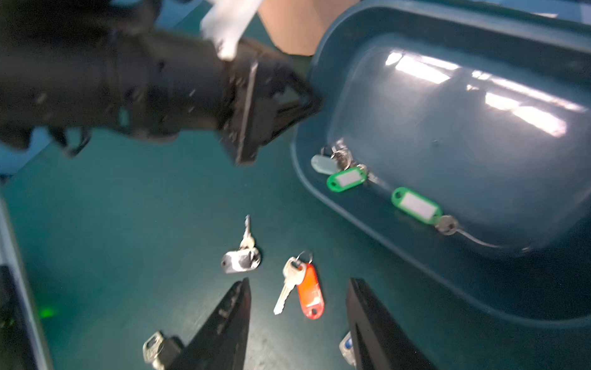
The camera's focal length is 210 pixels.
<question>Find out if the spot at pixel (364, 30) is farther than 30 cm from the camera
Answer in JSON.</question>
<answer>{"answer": false}</answer>
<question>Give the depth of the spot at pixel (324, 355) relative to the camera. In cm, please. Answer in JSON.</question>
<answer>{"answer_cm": 21}</answer>
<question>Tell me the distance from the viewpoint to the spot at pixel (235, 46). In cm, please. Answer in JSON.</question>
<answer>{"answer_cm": 12}</answer>
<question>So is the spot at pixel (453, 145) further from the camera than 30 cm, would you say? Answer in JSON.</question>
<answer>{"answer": false}</answer>
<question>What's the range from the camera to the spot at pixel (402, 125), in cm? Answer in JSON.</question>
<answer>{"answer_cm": 22}</answer>
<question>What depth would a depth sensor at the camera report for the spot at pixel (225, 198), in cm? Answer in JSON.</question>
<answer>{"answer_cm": 29}</answer>
